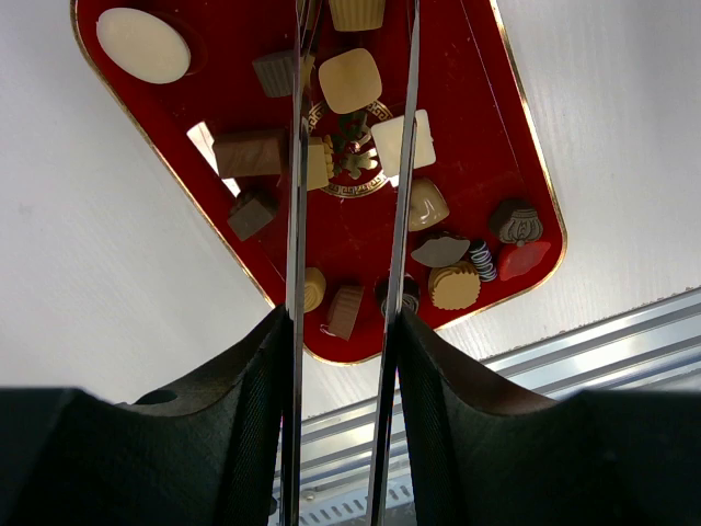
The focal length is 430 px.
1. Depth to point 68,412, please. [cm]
Around 3.4 cm.
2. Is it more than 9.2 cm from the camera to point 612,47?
yep
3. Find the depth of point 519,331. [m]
It's roughly 0.294 m from the lens.
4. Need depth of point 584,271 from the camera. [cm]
27.2 cm.
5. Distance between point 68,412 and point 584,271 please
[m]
They're about 0.293 m apart.
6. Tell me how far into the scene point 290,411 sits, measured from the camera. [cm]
Approximately 12.5 cm.
